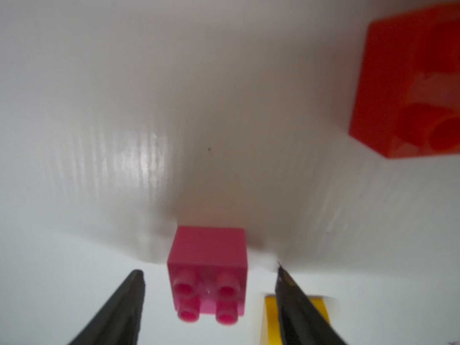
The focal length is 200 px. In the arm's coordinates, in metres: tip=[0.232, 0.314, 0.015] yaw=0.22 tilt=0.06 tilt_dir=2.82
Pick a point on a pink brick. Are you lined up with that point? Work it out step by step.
Pink brick: pixel (208, 252)
Going straight down, the gripper lands at: (208, 285)
Error right in the picture ≈ 0.001 m
Error up in the picture ≈ 0.022 m
Picture right, in the arm's axes = (cos(yaw), sin(yaw)) = (cos(0.22), sin(0.22)) = (0.976, 0.218)
Picture up, in the arm's axes = (-sin(yaw), cos(yaw)) = (-0.218, 0.976)
Move = error right × picture right + error up × picture up = 0.001 × (0.976, 0.218) + 0.022 × (-0.218, 0.976) = (-0.004, 0.022) m
Goal = tip + move = (0.232, 0.314) + (-0.004, 0.022) = (0.228, 0.336) m
Length of the move = √((-0.004)² + 0.022²) = 0.022 m
Lined up (within 0.02 m)? 0.022 ≥ 0.02, so no
